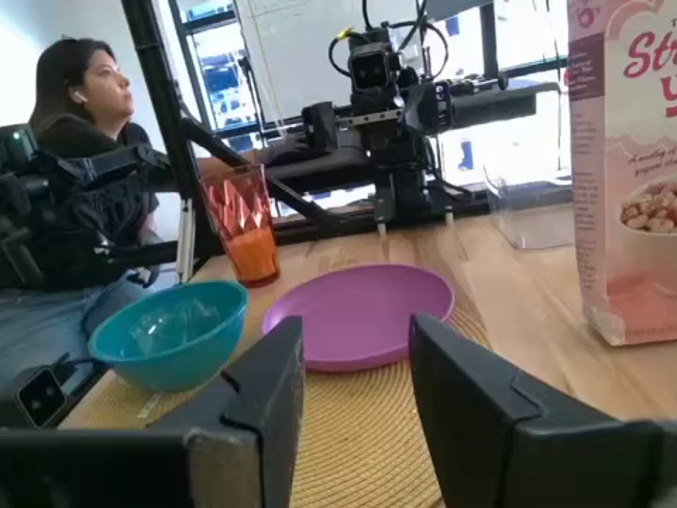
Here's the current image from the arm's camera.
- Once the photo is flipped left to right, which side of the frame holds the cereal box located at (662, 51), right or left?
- left
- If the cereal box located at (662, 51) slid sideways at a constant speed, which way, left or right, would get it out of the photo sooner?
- right
